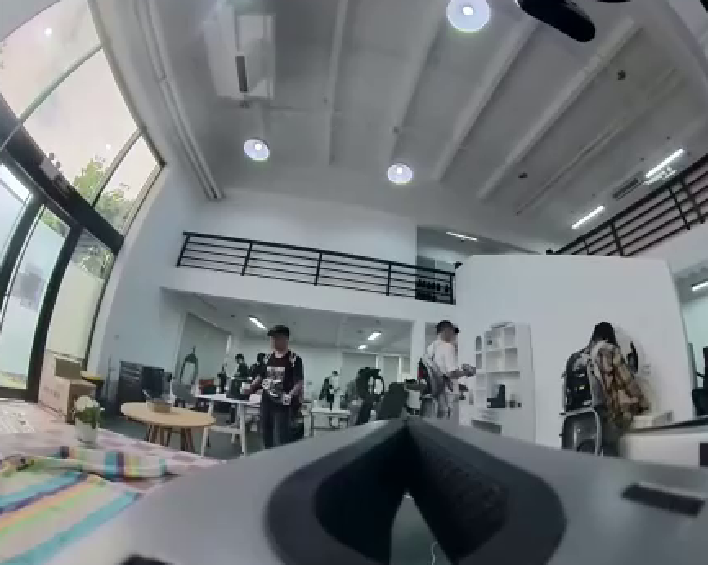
Prompt: Which is nearer to the camera, would you say: the spot at <198, 307> or the spot at <272, 123>?
Response: spot at <272, 123>

Prompt: Camera-to-spot at <465, 294> range in centimetres?
Response: 465

Prompt: Okay, how far behind the spot at <613, 258> does the spot at <512, 124> sit in centimetres?
Response: 235

Prompt: What's the depth to the spot at <322, 371> in centimetres?
Response: 751

Prompt: What is the depth value of the spot at <368, 201> in centimetres?
Response: 573

Prompt: Determine the distance from the spot at <198, 307> to the spot at <613, 258>. (Unit: centimetres)
Response: 805

